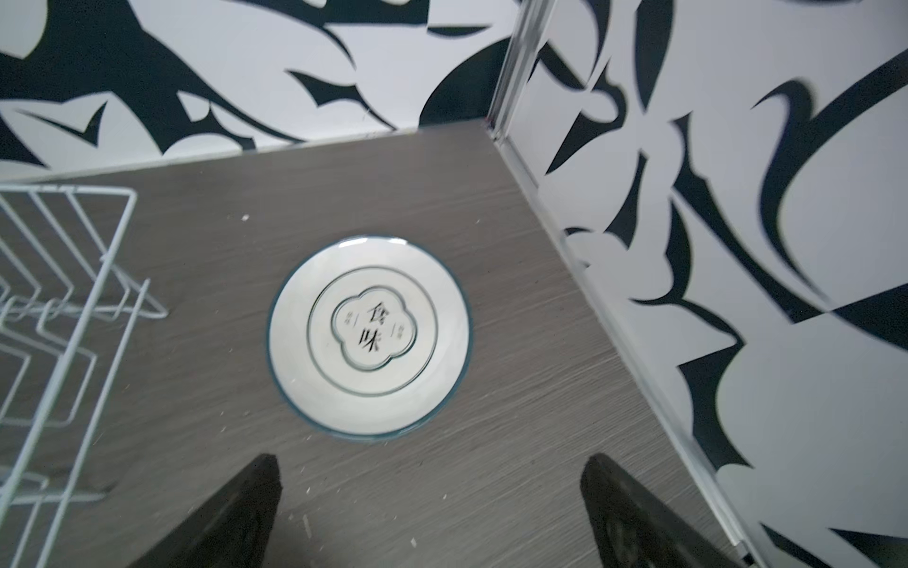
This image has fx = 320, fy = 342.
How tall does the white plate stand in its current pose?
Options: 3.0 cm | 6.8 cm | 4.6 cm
4.6 cm
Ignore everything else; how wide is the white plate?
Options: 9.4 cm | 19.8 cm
19.8 cm
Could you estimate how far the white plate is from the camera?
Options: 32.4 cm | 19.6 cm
32.4 cm
